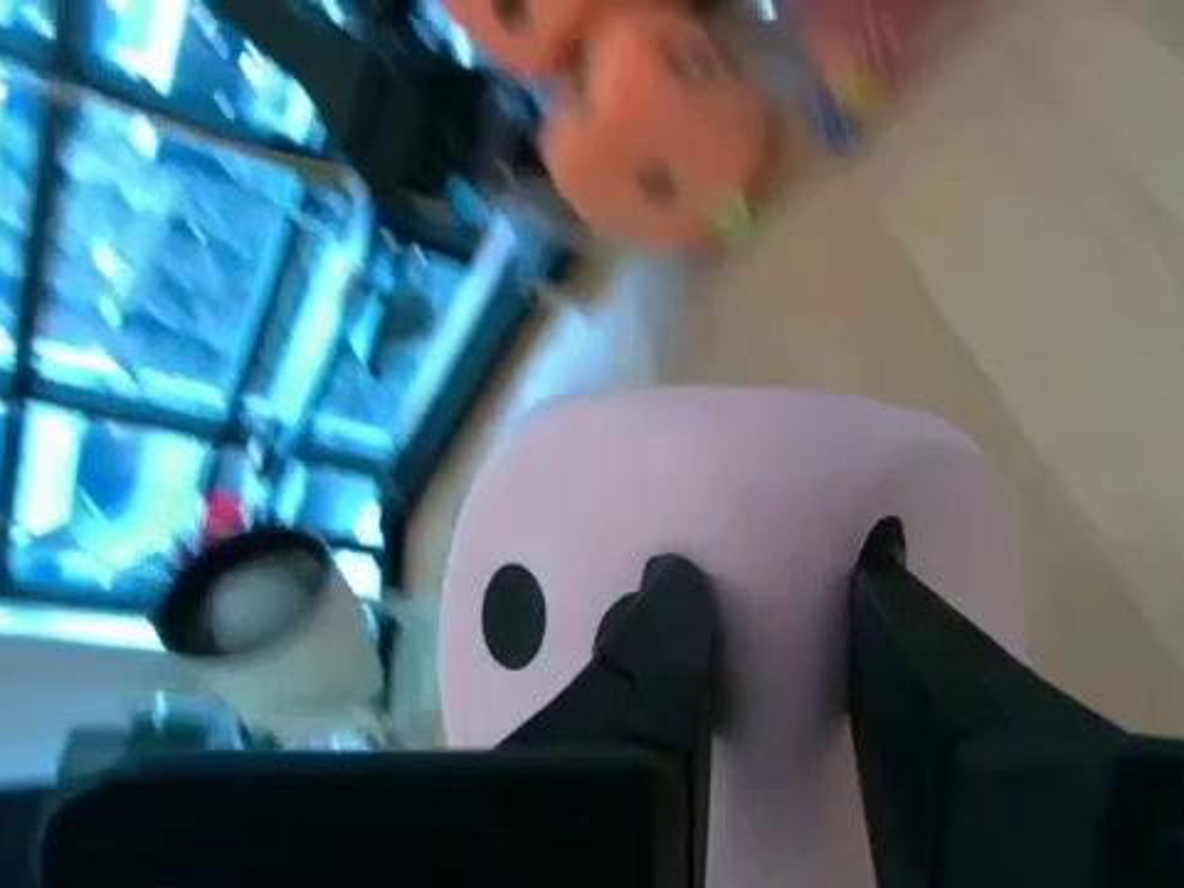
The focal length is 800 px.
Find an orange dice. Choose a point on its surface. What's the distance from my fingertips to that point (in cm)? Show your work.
Where the fingertips would meet: pixel (750, 591), depth ≈ 11.0 cm
Orange dice: pixel (659, 127), depth ≈ 35.1 cm
Forward = object depth - fingertip depth = 35.1 - 11.0 = 24.1 cm
Right of the fingertips ≈ -1.7 cm
Down from the fingertips ≈ -16.3 cm
Distance = sqrt(forward^2 + right^2 + down^2) = sqrt(24.1^2 + (-1.7)^2 + (-16.3)^2) = 29.1 cm
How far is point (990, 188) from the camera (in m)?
0.267
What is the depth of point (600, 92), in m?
0.348
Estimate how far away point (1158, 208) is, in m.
0.216
